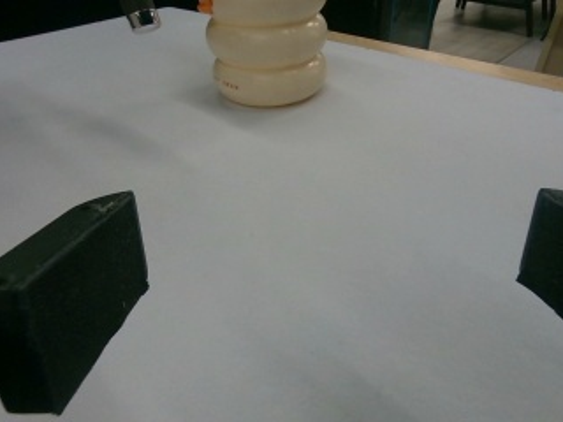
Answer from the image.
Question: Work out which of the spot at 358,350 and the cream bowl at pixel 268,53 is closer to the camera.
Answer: the spot at 358,350

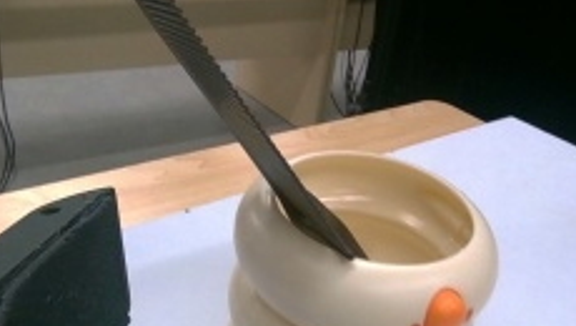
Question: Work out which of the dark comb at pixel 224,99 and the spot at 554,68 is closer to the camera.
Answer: the dark comb at pixel 224,99

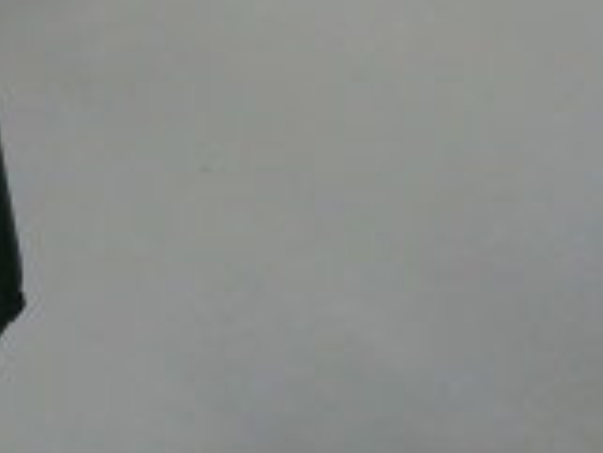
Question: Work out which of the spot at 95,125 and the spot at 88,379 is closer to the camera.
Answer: the spot at 88,379

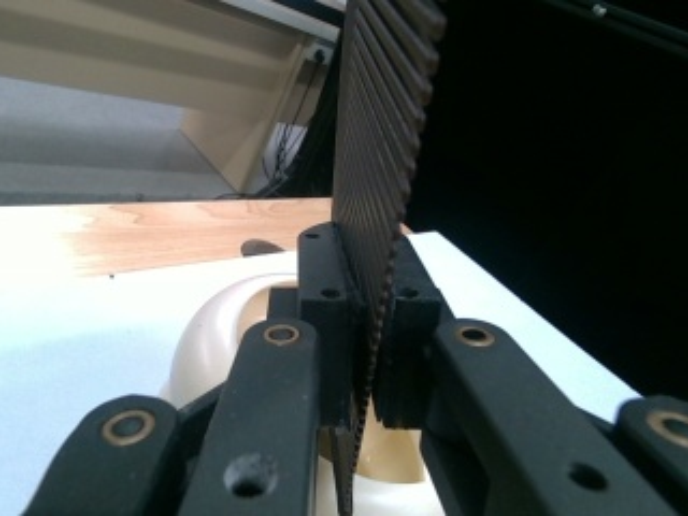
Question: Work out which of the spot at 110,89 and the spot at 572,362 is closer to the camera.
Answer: the spot at 572,362

